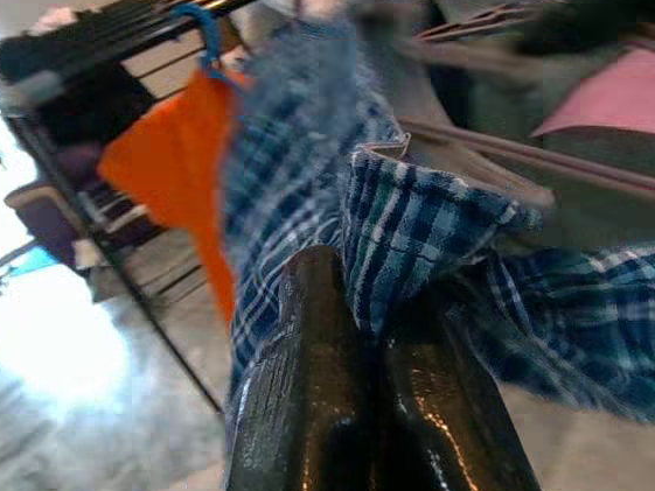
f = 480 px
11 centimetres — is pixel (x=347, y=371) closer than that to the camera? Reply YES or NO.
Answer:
YES.
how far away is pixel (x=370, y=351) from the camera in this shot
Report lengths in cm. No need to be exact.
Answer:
Pixel (x=370, y=351) sits about 7 centimetres away.
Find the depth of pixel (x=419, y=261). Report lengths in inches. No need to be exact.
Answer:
Looks like 3 inches.
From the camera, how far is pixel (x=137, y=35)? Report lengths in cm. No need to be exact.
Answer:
About 52 centimetres from the camera.
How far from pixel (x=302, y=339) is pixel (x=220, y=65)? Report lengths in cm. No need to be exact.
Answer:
Looks like 55 centimetres.
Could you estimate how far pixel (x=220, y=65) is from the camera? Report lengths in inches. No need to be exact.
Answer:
About 22 inches.
